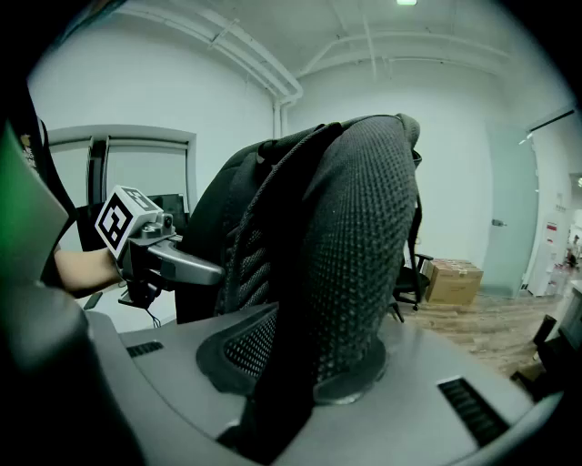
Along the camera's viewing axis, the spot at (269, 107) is 1.8 m out.
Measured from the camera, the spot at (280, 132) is 2.0 m away.
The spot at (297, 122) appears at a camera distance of 2.0 m.
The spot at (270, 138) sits 1.9 m from the camera.
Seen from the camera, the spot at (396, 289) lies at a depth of 1.1 m.
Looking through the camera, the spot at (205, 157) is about 1.2 m away.
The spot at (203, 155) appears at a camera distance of 1.1 m.
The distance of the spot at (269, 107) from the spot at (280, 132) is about 0.5 m.
